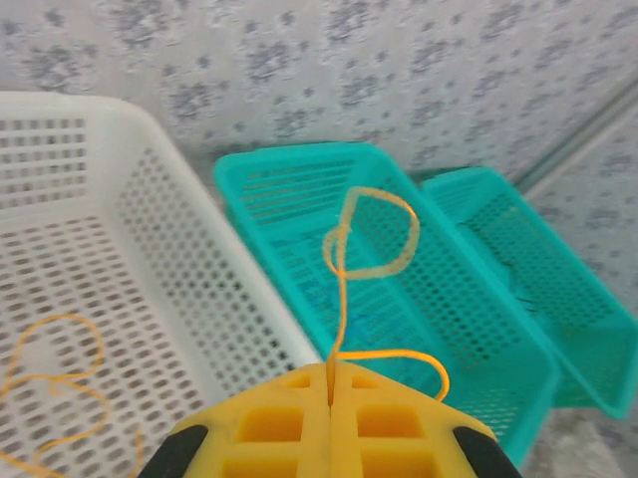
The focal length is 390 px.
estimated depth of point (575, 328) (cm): 62.8
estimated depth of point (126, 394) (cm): 29.3
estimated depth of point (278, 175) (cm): 41.5
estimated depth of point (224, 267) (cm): 30.9
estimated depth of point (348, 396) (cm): 7.3
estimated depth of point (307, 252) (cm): 48.2
